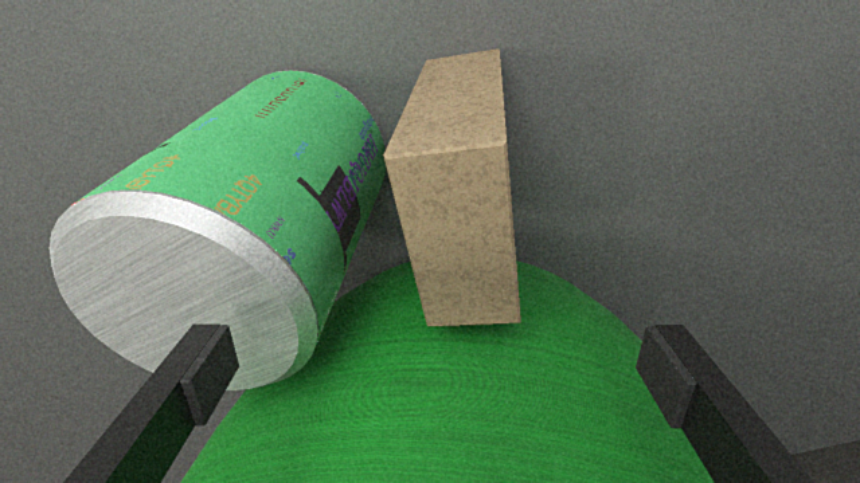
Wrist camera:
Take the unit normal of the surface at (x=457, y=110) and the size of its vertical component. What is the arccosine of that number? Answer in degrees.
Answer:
about 90 deg
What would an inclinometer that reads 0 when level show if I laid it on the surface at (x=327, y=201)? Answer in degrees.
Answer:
about 90 deg
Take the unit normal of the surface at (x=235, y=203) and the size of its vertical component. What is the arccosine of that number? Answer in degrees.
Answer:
about 90 deg
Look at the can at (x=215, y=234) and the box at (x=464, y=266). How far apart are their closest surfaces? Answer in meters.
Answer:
about 0.025 meters
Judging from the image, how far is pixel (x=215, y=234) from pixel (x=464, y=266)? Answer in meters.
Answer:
about 0.064 meters
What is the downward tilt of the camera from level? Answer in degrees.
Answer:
about 53 deg
